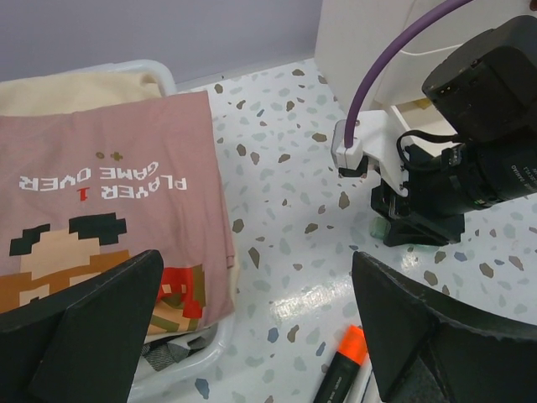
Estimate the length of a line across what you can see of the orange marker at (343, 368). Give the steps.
Real size ~ 2.7 cm
Edges: (331, 362), (356, 375)
Apparent size = sqrt((356 - 331)**2 + (375 - 362)**2) = 28 px
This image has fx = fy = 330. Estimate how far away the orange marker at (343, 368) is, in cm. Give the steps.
Depth = focal length * real size / apparent size = 330 * 2.7 / 28 = 31.8 cm
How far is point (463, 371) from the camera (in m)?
0.063
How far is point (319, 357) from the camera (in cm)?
35.0
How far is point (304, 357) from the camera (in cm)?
35.0
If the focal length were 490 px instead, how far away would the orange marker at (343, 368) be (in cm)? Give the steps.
Depth = focal length * real size / apparent size = 490 * 2.7 / 28 = 47.2 cm
